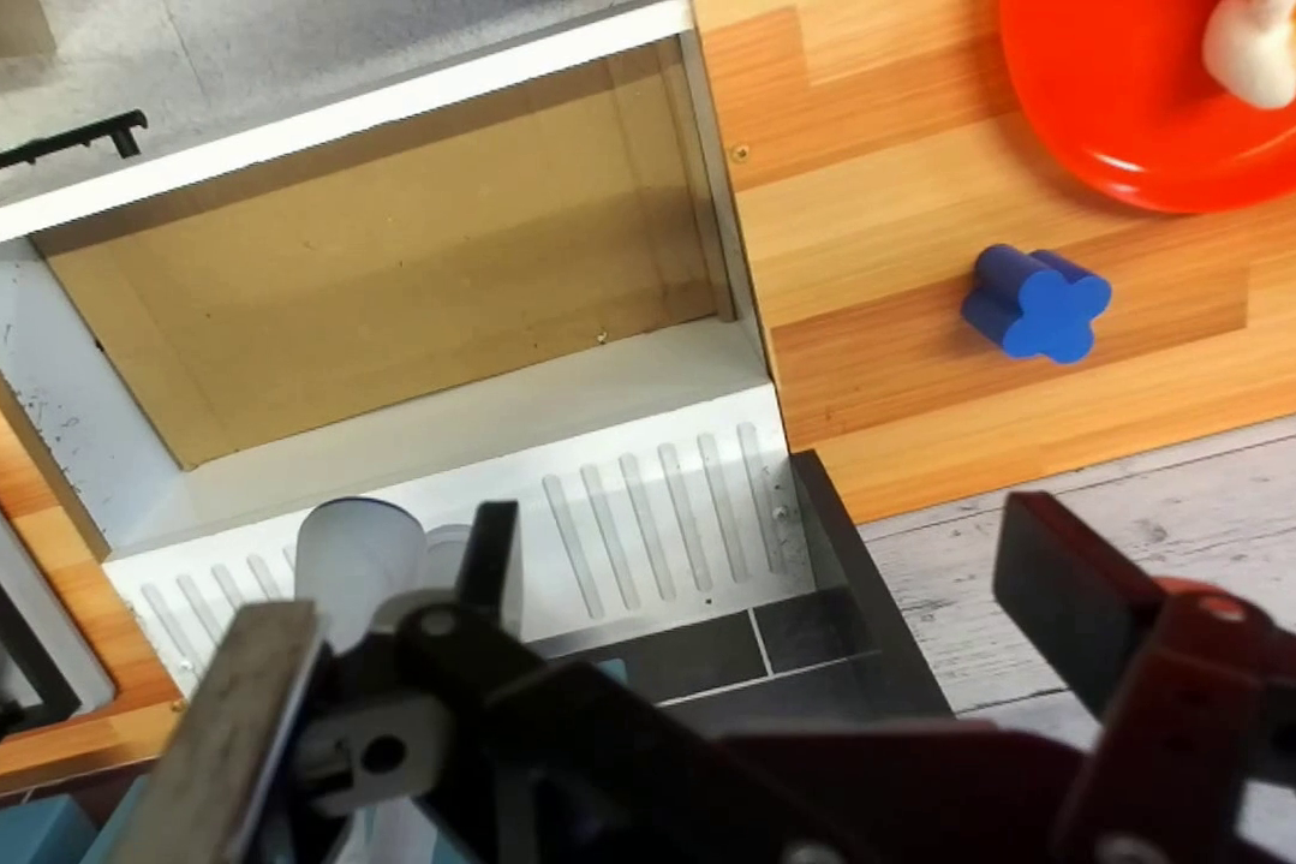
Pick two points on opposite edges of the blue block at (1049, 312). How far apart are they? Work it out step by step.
True span: about 4.8 cm
Endpoints: (973, 281), (1092, 330)
Span in the image = sqrt((1092 - 973)^2 + (330 - 281)^2) = 129 px
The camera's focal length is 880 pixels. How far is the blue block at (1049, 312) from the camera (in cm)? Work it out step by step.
Distance from the camera = focal length * true span / span in the image = 880 * 4.8 / 129 = 32.7 cm
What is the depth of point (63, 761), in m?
0.462
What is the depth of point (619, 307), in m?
0.469
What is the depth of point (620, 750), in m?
0.084
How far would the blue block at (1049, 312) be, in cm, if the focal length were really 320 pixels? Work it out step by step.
Distance from the camera = focal length * true span / span in the image = 320 * 4.8 / 129 = 11.9 cm
